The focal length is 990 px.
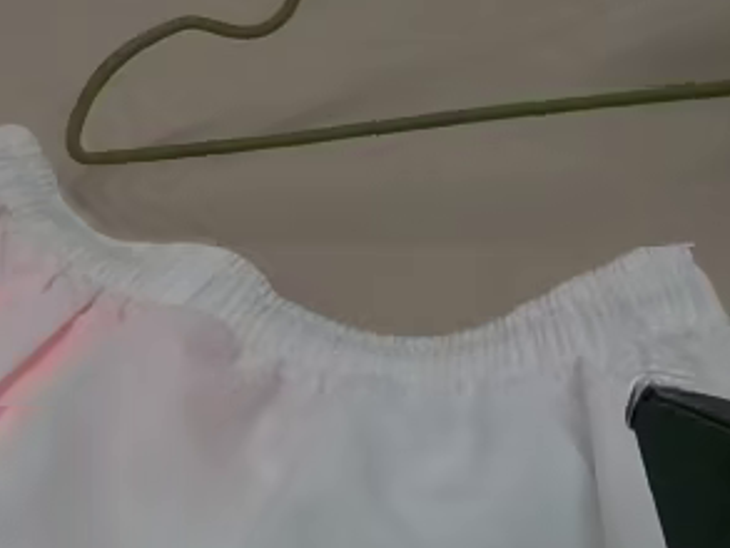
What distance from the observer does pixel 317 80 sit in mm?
382

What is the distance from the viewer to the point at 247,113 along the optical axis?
362 mm

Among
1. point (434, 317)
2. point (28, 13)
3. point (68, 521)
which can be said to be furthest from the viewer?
point (28, 13)

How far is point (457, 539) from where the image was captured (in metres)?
0.221

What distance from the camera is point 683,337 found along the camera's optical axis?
0.250 metres

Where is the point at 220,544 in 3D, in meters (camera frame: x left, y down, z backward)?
(0.032, 0.060, -0.210)

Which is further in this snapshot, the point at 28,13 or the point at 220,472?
the point at 28,13

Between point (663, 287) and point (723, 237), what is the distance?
78 mm

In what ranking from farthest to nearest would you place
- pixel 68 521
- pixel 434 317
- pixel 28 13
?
pixel 28 13 > pixel 434 317 > pixel 68 521

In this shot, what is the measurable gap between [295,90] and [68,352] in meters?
0.163

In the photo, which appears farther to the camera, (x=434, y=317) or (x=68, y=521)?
(x=434, y=317)

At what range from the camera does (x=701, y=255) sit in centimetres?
32.1

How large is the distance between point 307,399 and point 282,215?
0.278ft

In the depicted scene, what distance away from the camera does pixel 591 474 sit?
0.234 m

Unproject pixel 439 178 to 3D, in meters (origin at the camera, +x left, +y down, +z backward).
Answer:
(-0.024, -0.031, -0.338)

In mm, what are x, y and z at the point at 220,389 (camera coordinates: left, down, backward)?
(37, 30, -249)

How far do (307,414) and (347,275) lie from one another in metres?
0.063

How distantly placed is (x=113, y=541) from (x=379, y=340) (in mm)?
98

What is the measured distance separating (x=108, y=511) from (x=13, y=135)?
0.144m

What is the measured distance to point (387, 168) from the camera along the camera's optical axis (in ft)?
1.120

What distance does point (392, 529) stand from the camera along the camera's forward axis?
0.221m

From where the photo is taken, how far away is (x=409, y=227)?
0.317 metres
